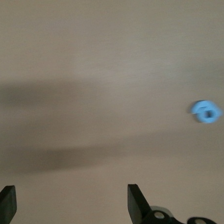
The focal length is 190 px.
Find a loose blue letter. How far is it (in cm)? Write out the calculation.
Location: (205, 112)
Edge pixels: (195, 102), (216, 120)
Span in pixels = √((216 - 195)² + (120 - 102)²) = 28 px
Real span ≈ 3.8 cm
Depth = focal length · real span / span in pixels = 190 · 3.8 / 28 = 25.8 cm
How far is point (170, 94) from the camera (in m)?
0.246
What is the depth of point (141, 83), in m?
0.242
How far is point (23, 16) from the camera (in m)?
0.225
